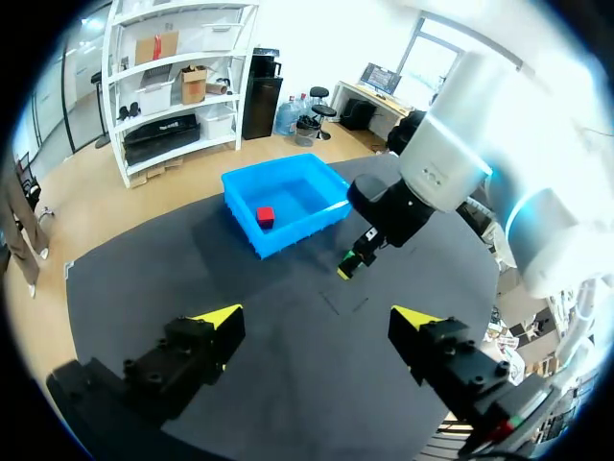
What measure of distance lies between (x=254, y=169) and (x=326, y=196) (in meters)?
0.177

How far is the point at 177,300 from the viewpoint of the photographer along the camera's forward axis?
0.249 meters

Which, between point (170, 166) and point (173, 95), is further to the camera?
point (170, 166)

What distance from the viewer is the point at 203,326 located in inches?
2.75

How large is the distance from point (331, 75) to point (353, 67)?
0.397 m

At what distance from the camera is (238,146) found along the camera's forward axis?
1655 millimetres

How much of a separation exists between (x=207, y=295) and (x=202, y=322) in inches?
9.34

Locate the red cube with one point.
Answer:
[266, 217]

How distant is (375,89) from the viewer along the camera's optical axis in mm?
2206

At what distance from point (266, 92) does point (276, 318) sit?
75.38 inches

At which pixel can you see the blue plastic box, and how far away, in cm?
(289, 231), 31.5 cm

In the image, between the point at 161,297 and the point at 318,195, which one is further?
the point at 318,195

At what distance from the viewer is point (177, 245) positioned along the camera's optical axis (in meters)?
0.303

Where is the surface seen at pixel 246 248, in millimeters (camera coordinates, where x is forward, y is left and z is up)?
(342, 124, -23)

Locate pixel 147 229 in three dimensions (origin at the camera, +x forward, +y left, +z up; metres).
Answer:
(0.297, 0.335, 0.012)

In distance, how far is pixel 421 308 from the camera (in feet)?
1.181

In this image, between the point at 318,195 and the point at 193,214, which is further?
the point at 318,195

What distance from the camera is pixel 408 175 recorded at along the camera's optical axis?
0.195 meters

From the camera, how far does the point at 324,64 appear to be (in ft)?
5.721
